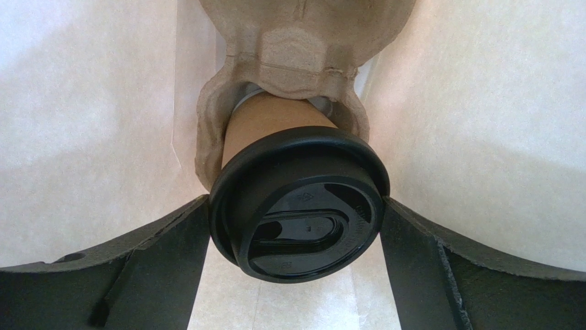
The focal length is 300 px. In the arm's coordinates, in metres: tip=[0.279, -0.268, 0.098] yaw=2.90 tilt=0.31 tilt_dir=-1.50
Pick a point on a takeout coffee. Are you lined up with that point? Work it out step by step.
Takeout coffee: pixel (275, 123)
Spot straight below the gripper: (295, 205)
Offset right in the picture ≈ -0.012 m
Offset up in the picture ≈ 0.038 m
Picture right, in the arm's axes = (cos(yaw), sin(yaw)) = (cos(2.90), sin(2.90)) = (-0.971, 0.239)
Picture up, in the arm's axes = (-sin(yaw), cos(yaw)) = (-0.239, -0.971)
Move = offset right · picture right + offset up · picture up = -0.012 · (-0.971, 0.239) + 0.038 · (-0.239, -0.971) = (0.003, -0.040) m
New position = tip + move = (0.279, -0.268) + (0.003, -0.040) = (0.282, -0.308) m
Length of the move = √(0.003² + (-0.040)²) = 0.040 m
Lined up (within 0.02 m)? 0.040 ≥ 0.02, so no
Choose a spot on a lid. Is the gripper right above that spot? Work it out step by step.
Lid: pixel (302, 220)
Spot straight below the gripper: (295, 205)
Offset right in the picture ≈ 0.006 m
Offset up in the picture ≈ 0.007 m, ignoring height (the point only appears below the landing spot because of the viewpoint)
Picture right, in the arm's axes = (cos(yaw), sin(yaw)) = (cos(2.90), sin(2.90)) = (-0.971, 0.239)
Picture up, in the arm's axes = (-sin(yaw), cos(yaw)) = (-0.239, -0.971)
Move = offset right · picture right + offset up · picture up = 0.006 · (-0.971, 0.239) + 0.007 · (-0.239, -0.971) = (-0.007, -0.005) m
New position = tip + move = (0.279, -0.268) + (-0.007, -0.005) = (0.272, -0.273) m
Length of the move = √((-0.007)² + (-0.005)²) = 0.009 m
Lined up (within 0.02 m)? 0.009 < 0.02, so yes
